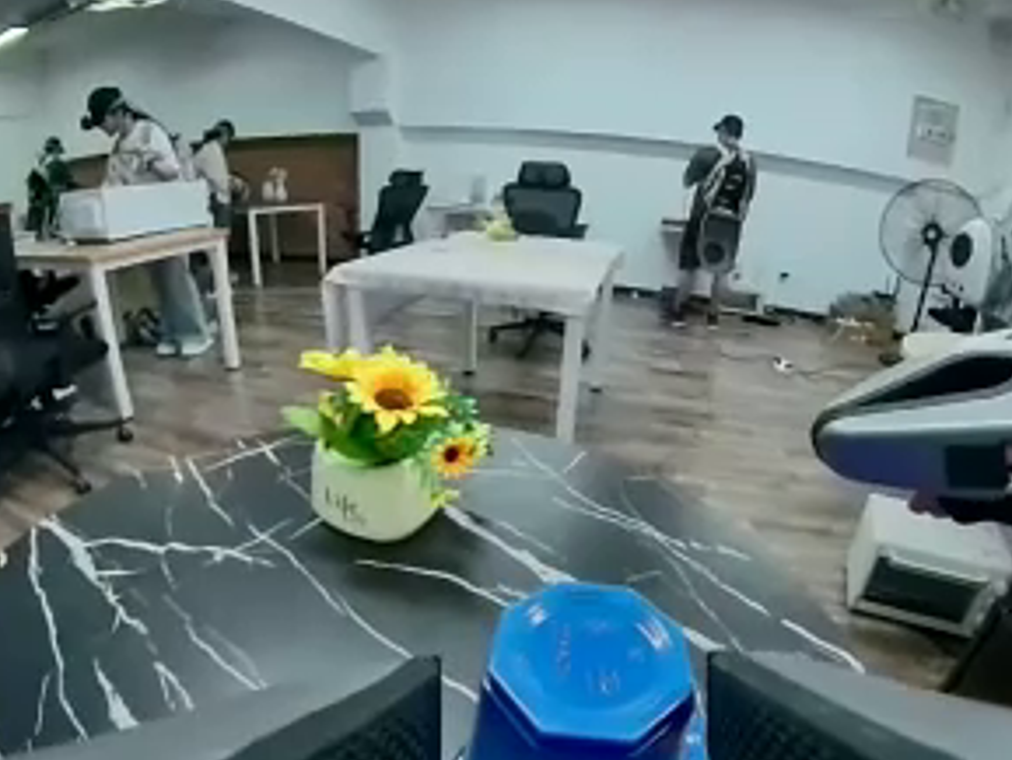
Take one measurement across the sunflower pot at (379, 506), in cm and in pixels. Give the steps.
Actual span: about 12.2 cm
Opposite edges: (314, 489), (439, 507)
Span in the image = sqrt((439 - 314)^2 + (507 - 489)^2) = 126 px
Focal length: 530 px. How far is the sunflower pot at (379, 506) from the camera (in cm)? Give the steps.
Distance from the camera = focal length * actual span / span in the image = 530 * 12.2 / 126 = 51.3 cm
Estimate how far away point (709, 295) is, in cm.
447.8
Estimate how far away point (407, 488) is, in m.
0.48
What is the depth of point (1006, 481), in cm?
15.8
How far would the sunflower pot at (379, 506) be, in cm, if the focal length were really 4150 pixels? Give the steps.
Distance from the camera = focal length * actual span / span in the image = 4150 * 12.2 / 126 = 401.8 cm
